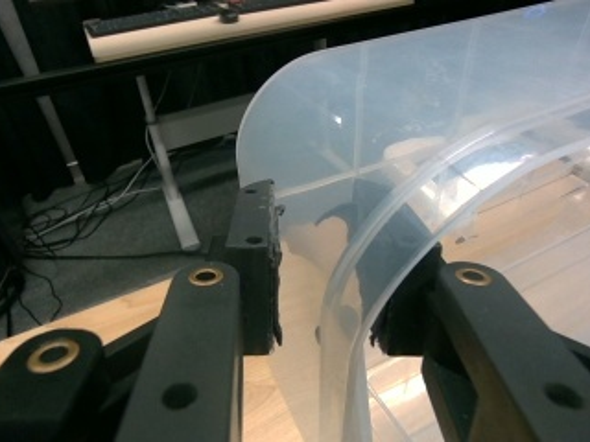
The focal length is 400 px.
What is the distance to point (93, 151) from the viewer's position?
1.855 metres

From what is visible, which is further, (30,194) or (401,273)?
(30,194)

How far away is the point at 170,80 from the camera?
1785mm

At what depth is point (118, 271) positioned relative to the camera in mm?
1435

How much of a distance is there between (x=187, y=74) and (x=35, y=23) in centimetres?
60.5

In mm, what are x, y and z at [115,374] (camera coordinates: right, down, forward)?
(-29, 25, 64)

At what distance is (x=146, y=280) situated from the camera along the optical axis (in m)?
1.394

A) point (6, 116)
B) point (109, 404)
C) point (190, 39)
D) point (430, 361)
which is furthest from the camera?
point (6, 116)

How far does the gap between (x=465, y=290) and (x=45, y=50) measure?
1.816 metres

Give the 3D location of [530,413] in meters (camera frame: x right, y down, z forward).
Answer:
(0.028, 0.023, 0.049)

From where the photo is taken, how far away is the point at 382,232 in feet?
0.287

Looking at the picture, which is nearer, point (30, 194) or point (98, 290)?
point (98, 290)

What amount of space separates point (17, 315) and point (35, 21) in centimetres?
104.0

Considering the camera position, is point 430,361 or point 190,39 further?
point 190,39

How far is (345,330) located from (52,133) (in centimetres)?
203.8

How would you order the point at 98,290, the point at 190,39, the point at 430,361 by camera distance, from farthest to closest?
the point at 98,290 → the point at 190,39 → the point at 430,361

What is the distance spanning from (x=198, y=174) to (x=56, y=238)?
683 millimetres

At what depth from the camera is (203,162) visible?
2.040m

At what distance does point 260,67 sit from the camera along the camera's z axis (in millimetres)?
2011

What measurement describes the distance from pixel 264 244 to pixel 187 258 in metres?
1.451

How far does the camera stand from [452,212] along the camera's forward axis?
8.2cm

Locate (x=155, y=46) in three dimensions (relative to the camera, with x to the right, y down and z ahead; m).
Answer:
(-0.375, -0.469, 1.064)

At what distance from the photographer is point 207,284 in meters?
0.072
